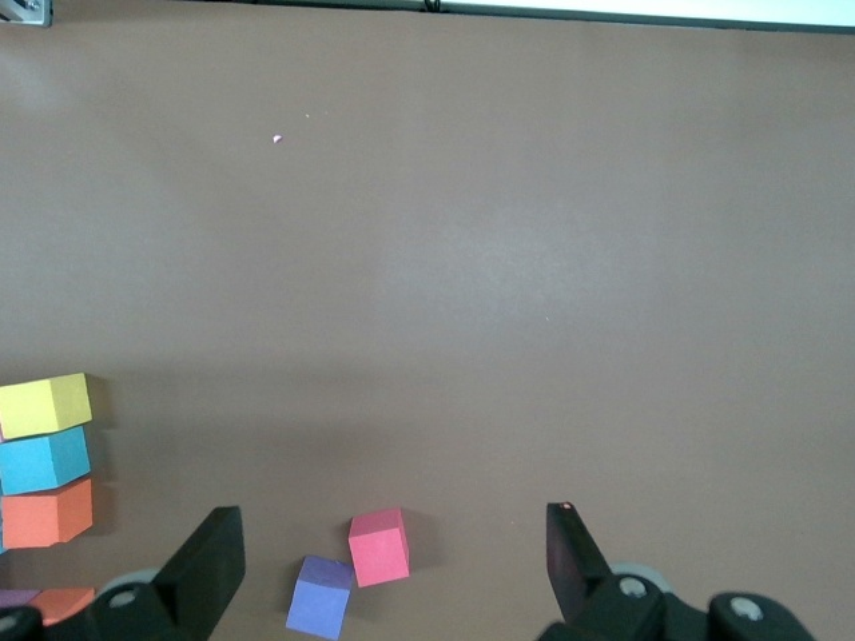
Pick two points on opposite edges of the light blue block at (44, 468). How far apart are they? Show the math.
True size ≈ 6.0 cm
Edges: (38, 437), (48, 489)
Apparent size = √((48 − 38)² + (489 − 437)²) = 53 px
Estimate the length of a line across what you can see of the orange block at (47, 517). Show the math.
True size ≈ 6.2 cm
Edges: (41, 491), (54, 544)
Apparent size = √((54 − 41)² + (544 − 491)²) = 55 px
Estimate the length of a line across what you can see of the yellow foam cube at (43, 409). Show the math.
True size ≈ 5.8 cm
Edges: (39, 381), (47, 432)
Apparent size = √((47 − 39)² + (432 − 381)²) = 52 px
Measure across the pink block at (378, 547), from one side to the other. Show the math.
True size ≈ 6.2 cm
Edges: (352, 552), (406, 542)
Apparent size = √((406 − 352)² + (552 − 542)²) = 55 px
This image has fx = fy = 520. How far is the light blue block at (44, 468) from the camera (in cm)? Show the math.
Depth = focal length × true size / apparent size = 520 × 6.0 / 53 = 58.9 cm
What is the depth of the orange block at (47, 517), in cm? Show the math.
Depth = focal length × true size / apparent size = 520 × 6.2 / 55 = 58.6 cm
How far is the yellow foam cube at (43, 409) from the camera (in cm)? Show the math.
Depth = focal length × true size / apparent size = 520 × 5.8 / 52 = 58.0 cm
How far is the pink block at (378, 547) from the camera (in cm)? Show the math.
Depth = focal length × true size / apparent size = 520 × 6.2 / 55 = 58.6 cm
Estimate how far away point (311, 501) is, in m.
0.639
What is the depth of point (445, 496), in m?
0.641
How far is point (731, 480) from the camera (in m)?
0.644
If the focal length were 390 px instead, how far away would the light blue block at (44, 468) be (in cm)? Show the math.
Depth = focal length × true size / apparent size = 390 × 6.0 / 53 = 44.2 cm
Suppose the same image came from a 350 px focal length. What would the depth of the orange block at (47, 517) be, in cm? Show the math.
Depth = focal length × true size / apparent size = 350 × 6.2 / 55 = 39.5 cm
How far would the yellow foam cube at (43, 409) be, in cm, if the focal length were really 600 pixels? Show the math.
Depth = focal length × true size / apparent size = 600 × 5.8 / 52 = 66.9 cm
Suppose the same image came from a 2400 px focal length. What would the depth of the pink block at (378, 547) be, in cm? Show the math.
Depth = focal length × true size / apparent size = 2400 × 6.2 / 55 = 270.5 cm
